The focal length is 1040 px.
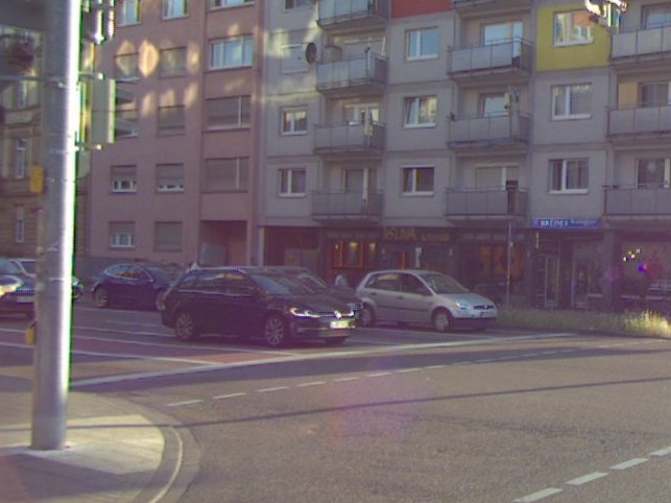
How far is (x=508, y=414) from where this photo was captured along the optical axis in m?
10.7

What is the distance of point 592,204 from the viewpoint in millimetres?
38518

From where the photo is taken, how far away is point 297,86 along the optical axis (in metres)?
49.2

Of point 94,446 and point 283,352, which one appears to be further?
point 283,352

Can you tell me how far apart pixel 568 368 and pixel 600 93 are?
82.4 ft

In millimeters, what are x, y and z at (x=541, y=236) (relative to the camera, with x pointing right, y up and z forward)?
(8279, 599, 40990)

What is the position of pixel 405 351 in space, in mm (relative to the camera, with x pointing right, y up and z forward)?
(1274, -1728, 18639)

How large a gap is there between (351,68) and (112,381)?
32490mm

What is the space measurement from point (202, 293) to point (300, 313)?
2460 mm

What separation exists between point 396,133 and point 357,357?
28.5 metres

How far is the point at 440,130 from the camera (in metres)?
43.5

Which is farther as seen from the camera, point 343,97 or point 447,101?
point 343,97

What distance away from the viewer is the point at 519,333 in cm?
2343

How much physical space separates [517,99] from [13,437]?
34.9m

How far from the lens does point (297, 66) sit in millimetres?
49307

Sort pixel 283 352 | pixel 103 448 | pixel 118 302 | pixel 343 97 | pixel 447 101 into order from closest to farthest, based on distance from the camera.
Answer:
pixel 103 448
pixel 283 352
pixel 118 302
pixel 447 101
pixel 343 97

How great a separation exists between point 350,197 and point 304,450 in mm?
36742

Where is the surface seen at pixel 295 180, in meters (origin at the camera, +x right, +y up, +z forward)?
(-1.68, 3.23, 49.90)

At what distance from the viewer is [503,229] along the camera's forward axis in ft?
136

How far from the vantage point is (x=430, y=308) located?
24955mm

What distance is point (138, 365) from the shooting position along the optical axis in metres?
16.9

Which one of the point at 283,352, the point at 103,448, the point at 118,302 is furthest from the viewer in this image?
the point at 118,302

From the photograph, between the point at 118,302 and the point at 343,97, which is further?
the point at 343,97
